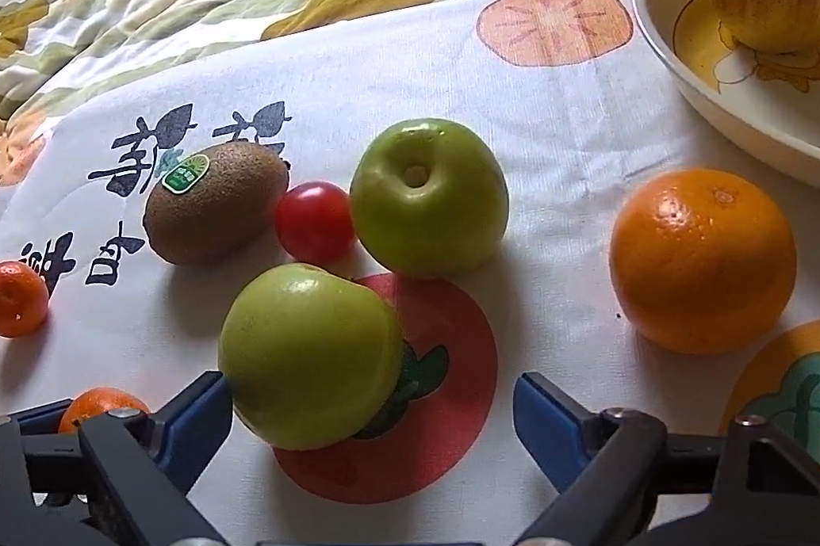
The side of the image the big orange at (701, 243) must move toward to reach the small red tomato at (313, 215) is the left.
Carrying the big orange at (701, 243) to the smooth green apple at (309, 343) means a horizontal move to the left in the frame.
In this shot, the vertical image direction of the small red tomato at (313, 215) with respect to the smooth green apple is up.
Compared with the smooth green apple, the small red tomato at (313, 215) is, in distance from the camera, farther.
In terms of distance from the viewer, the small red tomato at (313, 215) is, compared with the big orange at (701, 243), farther.
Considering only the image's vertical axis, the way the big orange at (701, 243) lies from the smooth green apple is up.
